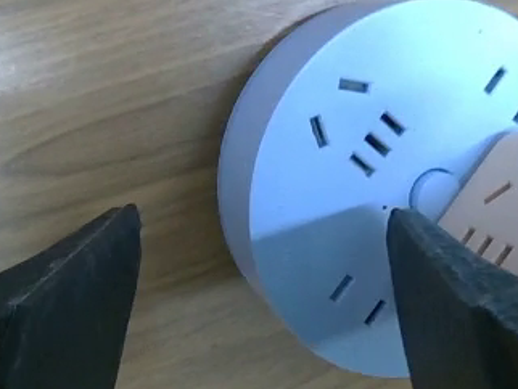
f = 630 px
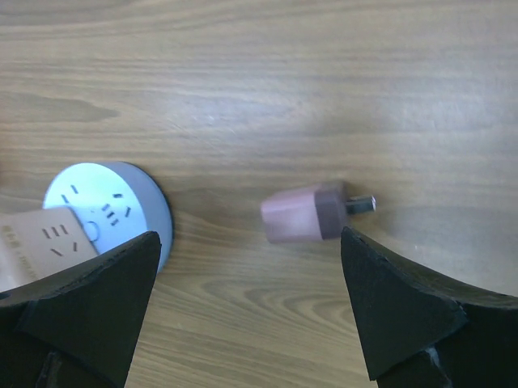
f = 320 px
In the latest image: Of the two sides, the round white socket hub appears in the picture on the left.
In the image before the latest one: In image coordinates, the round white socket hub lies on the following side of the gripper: right.
